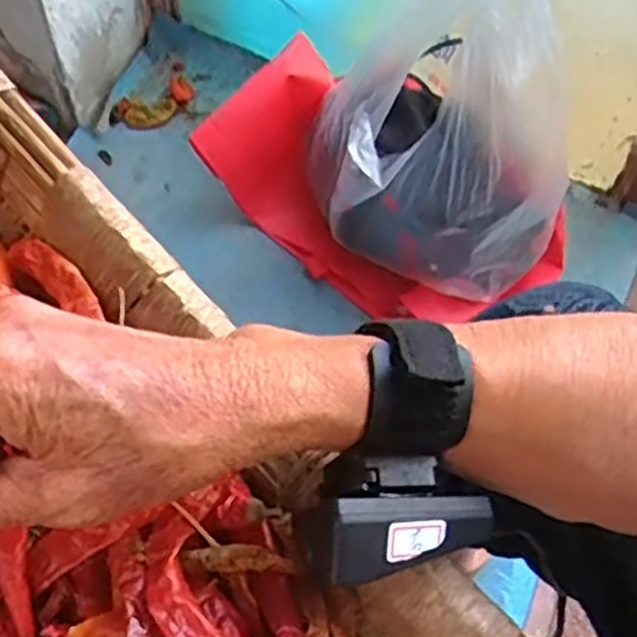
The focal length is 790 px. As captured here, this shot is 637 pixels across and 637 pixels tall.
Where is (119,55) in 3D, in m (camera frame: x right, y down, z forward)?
(-0.262, -0.336, 1.079)

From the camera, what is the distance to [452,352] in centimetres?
25.9

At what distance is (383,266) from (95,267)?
56.5cm

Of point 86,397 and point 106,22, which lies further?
point 106,22

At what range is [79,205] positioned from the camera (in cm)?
35.4

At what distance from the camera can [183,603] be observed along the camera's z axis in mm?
267

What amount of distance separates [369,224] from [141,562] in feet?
2.056

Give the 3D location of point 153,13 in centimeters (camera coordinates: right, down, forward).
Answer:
(-22.2, -39.9, 111.3)

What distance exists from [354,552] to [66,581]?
11.8 cm

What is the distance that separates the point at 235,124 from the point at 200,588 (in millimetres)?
710

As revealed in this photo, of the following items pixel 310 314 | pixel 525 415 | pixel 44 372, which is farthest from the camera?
pixel 310 314

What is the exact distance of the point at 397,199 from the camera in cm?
76.1

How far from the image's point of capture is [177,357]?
242 mm

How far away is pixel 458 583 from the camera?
297mm

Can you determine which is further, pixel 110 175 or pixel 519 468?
pixel 110 175

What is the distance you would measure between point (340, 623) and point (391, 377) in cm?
11.3

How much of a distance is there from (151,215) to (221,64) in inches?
10.15

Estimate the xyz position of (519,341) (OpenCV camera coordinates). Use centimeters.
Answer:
(7.0, 0.9, 27.8)

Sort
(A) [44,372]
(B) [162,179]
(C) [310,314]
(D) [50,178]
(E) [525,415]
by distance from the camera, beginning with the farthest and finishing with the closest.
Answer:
(B) [162,179] > (C) [310,314] > (D) [50,178] > (E) [525,415] > (A) [44,372]

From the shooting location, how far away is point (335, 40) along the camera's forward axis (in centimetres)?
105.8

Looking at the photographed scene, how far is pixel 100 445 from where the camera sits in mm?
225

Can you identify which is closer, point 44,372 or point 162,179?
point 44,372

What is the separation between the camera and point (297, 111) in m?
0.961
